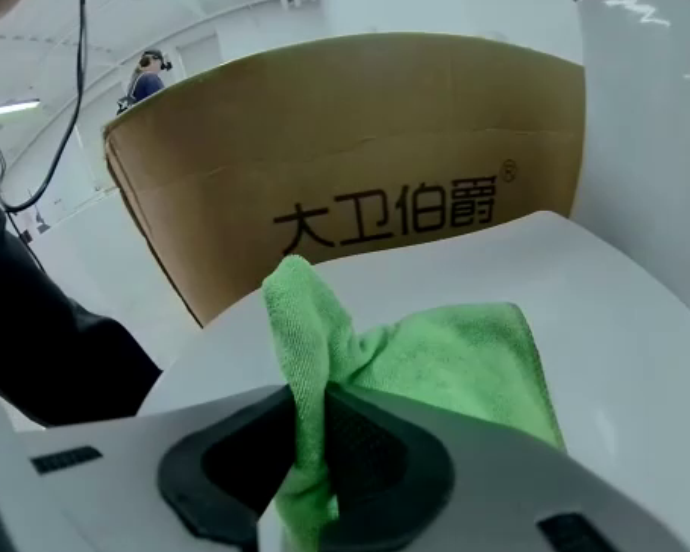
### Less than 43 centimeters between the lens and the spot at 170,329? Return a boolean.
False

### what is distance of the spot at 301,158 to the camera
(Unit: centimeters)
26.6 centimeters

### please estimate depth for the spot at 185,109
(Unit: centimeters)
19.9 centimeters

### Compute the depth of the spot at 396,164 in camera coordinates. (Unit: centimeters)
28.6 centimeters

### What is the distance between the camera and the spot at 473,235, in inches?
9.3 inches

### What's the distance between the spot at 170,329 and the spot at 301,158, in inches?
48.0 inches

